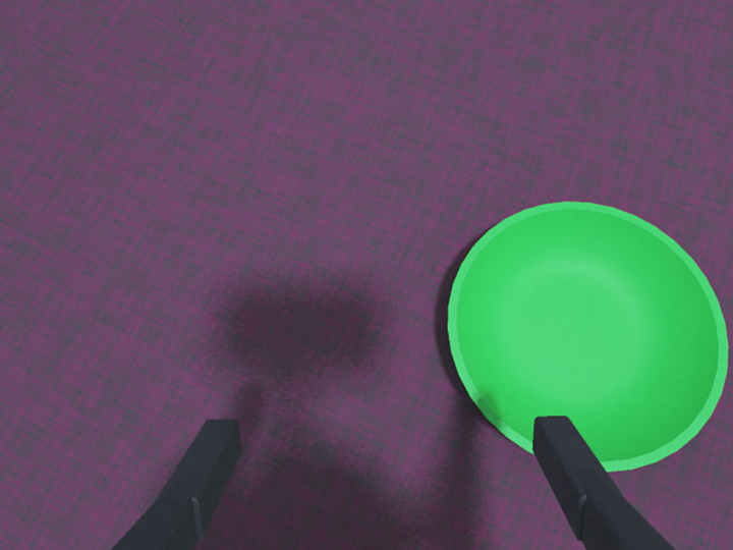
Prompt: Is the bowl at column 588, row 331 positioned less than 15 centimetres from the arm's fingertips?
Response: yes

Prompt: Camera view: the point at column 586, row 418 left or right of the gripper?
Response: Right, that's it.

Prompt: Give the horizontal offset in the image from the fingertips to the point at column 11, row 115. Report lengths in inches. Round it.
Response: Something like 7 inches left.

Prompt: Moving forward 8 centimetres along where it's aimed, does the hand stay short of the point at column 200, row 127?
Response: yes

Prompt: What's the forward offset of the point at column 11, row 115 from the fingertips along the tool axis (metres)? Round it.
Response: Something like 0.13 metres.

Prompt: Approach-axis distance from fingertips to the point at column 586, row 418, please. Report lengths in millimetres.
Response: Looks like 50 millimetres.

